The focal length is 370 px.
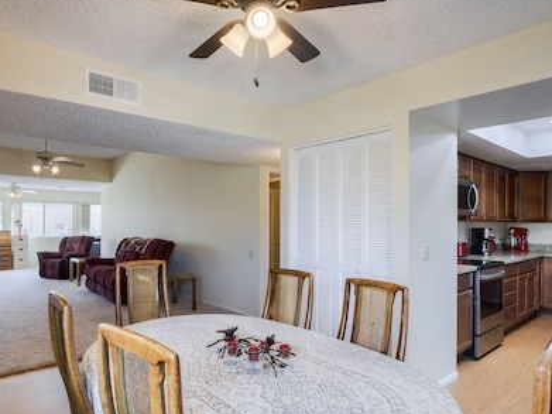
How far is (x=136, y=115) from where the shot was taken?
2697 mm

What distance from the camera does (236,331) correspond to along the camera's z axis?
6.75 feet

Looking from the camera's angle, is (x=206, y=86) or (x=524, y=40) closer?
(x=524, y=40)

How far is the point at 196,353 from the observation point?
5.59 feet

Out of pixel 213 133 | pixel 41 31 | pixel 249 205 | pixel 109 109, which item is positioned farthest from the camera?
pixel 249 205

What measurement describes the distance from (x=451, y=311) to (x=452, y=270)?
1.13ft

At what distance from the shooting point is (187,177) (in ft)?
20.9

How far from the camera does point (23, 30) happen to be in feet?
7.06

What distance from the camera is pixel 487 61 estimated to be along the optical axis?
2346 millimetres

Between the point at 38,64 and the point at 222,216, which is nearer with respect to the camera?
the point at 38,64

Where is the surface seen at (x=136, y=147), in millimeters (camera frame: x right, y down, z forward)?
(-1424, -592, 3726)

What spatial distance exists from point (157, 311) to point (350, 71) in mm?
2240

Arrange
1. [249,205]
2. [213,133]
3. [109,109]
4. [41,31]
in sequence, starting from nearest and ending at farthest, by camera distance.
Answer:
1. [41,31]
2. [109,109]
3. [213,133]
4. [249,205]

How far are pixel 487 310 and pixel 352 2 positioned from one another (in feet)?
11.3

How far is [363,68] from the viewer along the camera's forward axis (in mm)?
2704

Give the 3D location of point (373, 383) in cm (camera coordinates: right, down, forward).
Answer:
(36, 66, 138)

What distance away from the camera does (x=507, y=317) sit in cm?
440

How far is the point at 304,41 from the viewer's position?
1.76m

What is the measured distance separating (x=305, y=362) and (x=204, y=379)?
0.45 meters

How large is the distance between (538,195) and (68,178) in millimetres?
8823

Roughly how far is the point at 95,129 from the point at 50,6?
1191mm

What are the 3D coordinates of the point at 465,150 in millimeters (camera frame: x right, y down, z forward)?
(2102, -619, 4291)

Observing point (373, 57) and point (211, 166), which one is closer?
point (373, 57)
